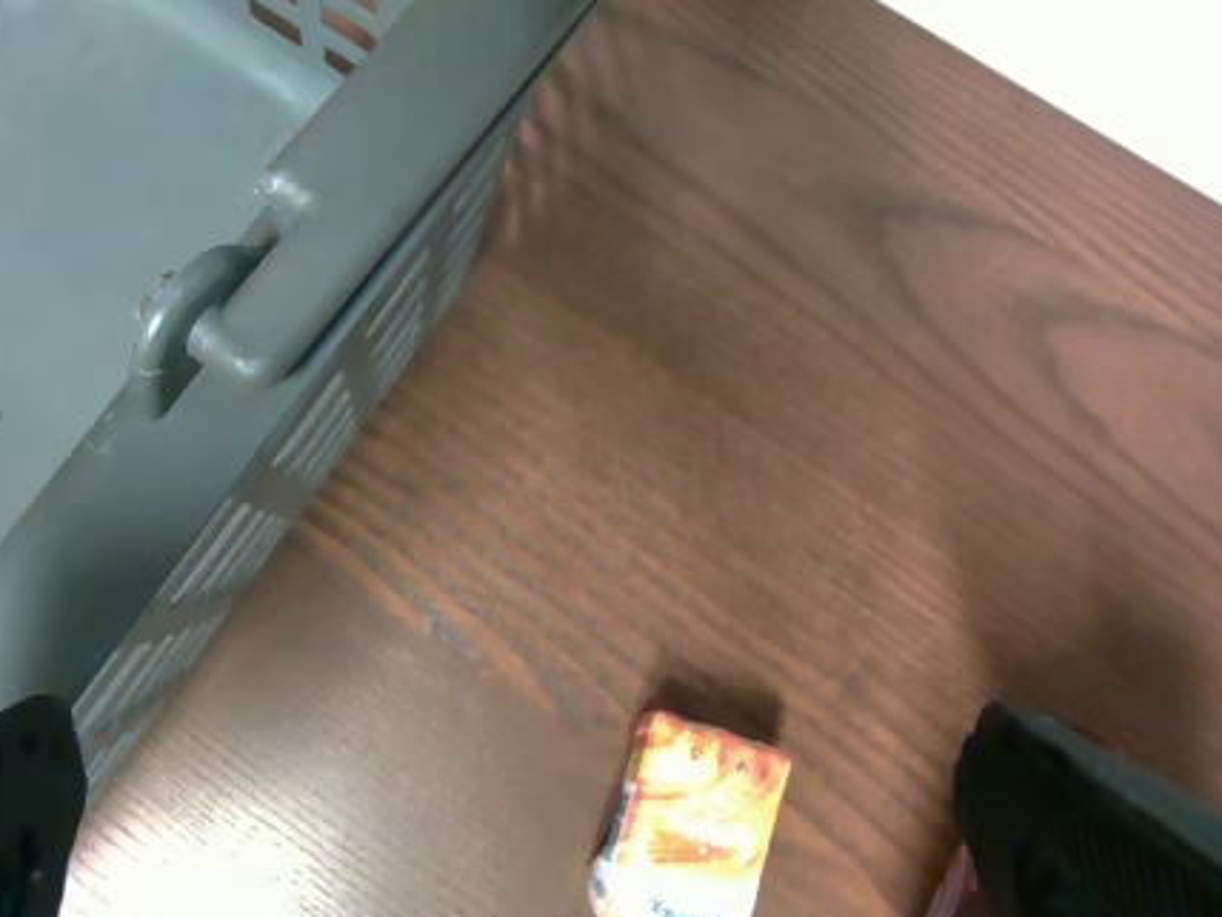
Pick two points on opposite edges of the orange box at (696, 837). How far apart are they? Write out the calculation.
Physical span: about 5.3 cm
Edge pixels: (619, 813), (763, 859)
Apparent span = sqrt((763 - 619)^2 + (859 - 813)^2) = 151 px
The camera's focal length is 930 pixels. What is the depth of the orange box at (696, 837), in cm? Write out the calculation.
Distance = focal length * physical span / apparent span = 930 * 5.3 / 151 = 32.6 cm
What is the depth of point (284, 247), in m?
0.161
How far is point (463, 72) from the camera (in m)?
0.176
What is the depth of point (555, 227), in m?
0.399
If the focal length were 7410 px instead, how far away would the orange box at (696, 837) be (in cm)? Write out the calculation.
Distance = focal length * physical span / apparent span = 7410 * 5.3 / 151 = 260.1 cm
